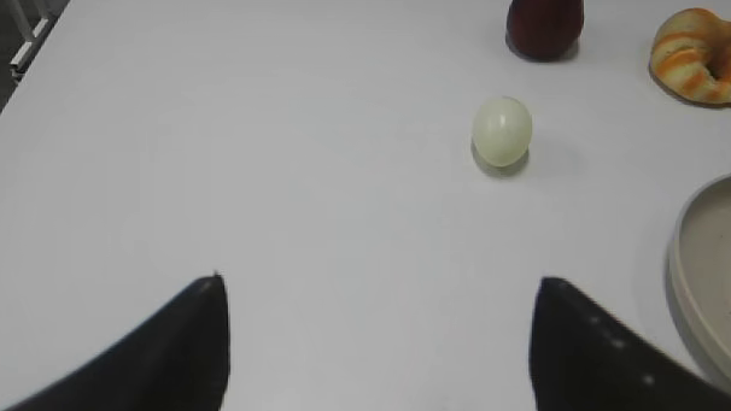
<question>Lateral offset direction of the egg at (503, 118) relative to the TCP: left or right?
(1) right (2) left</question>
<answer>(1) right</answer>
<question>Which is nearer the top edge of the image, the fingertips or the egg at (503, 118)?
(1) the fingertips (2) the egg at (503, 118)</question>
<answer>(2) the egg at (503, 118)</answer>
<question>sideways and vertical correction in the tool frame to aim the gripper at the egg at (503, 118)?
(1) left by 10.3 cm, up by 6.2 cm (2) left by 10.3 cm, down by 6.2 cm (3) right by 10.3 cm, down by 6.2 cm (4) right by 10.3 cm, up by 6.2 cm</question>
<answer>(3) right by 10.3 cm, down by 6.2 cm</answer>
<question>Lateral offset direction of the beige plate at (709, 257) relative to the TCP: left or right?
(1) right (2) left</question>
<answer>(1) right</answer>
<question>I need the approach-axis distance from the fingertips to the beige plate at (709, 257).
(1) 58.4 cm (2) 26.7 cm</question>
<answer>(2) 26.7 cm</answer>
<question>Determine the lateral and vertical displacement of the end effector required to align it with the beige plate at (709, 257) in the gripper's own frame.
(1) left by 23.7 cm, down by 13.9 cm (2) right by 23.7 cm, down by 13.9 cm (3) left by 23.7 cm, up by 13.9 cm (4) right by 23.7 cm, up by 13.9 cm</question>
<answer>(2) right by 23.7 cm, down by 13.9 cm</answer>
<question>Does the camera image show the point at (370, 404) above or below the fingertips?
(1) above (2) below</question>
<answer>(2) below</answer>
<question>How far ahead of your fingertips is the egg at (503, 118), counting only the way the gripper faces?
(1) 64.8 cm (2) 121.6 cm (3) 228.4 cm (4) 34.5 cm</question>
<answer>(4) 34.5 cm</answer>
